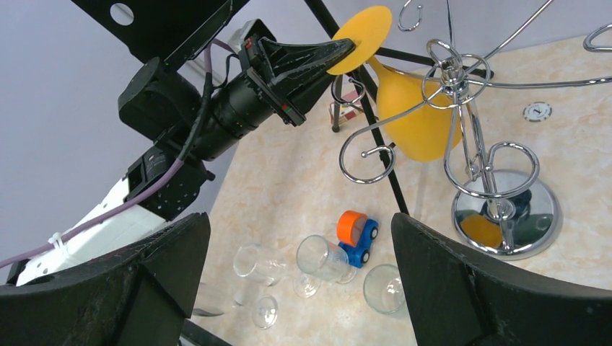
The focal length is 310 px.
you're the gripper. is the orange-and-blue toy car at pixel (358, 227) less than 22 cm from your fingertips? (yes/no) No.
